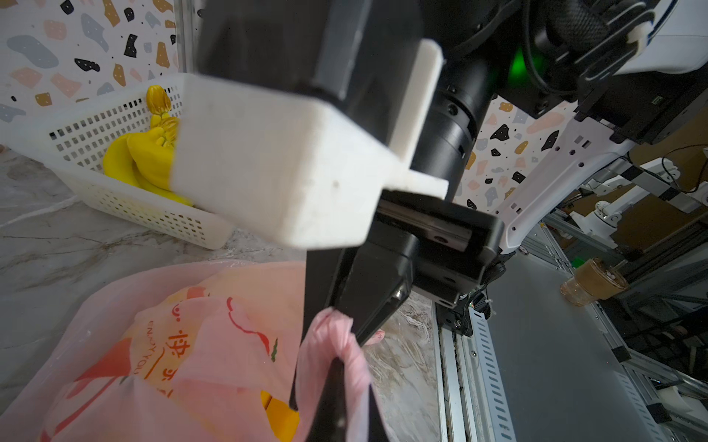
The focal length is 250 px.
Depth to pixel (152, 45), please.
0.554 m.
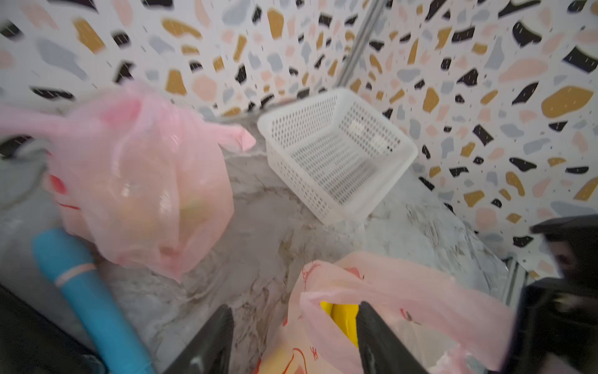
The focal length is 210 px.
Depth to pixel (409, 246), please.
0.490 m.
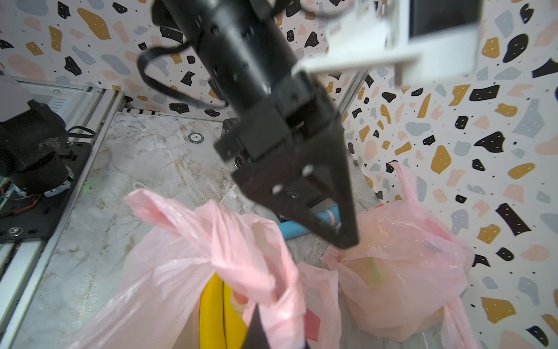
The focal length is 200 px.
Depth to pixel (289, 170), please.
0.107 m.
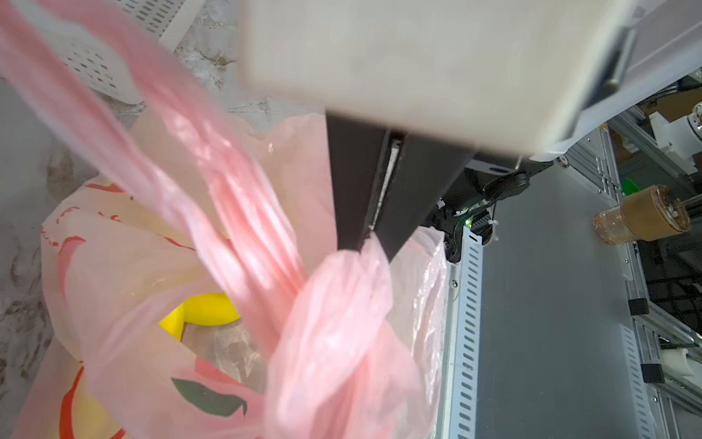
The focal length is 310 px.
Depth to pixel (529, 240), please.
0.600 m.
